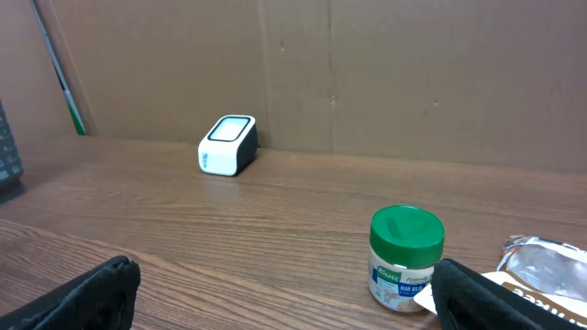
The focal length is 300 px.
Which of these two is further from the camera: the surface at (203, 256), the surface at (522, 175)?
[A] the surface at (203, 256)
[B] the surface at (522, 175)
B

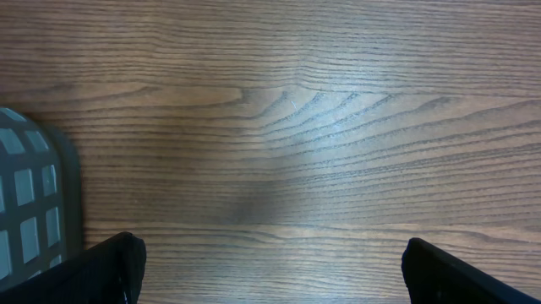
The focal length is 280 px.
Which of these two is further from the camera: the surface at (511, 176), the surface at (54, 164)?
[A] the surface at (54, 164)
[B] the surface at (511, 176)
B

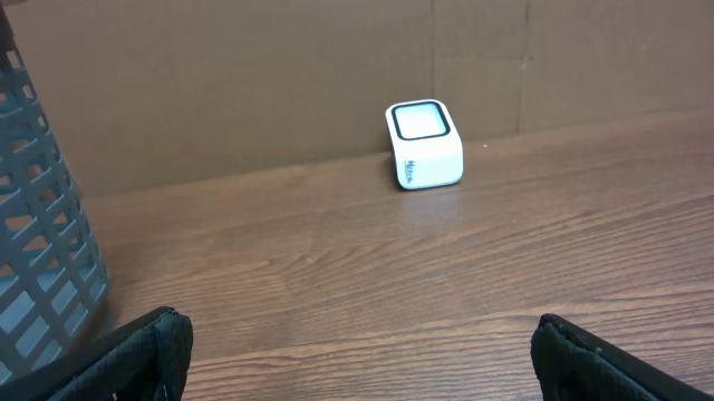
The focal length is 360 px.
Which of these two is further from the camera: the surface at (215, 115), the surface at (17, 191)?
[A] the surface at (215, 115)
[B] the surface at (17, 191)
A

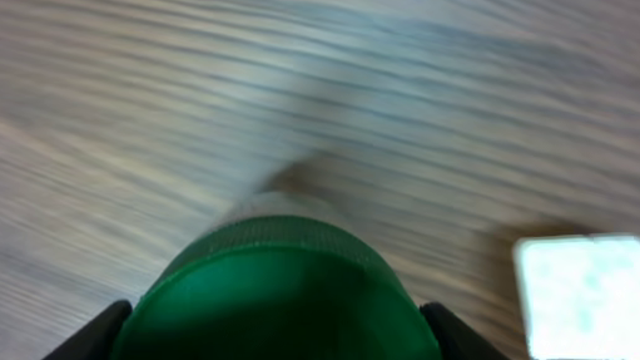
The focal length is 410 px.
Which of these two is further from the camera: the surface at (226, 345), the surface at (78, 191)?
[A] the surface at (78, 191)
[B] the surface at (226, 345)
A

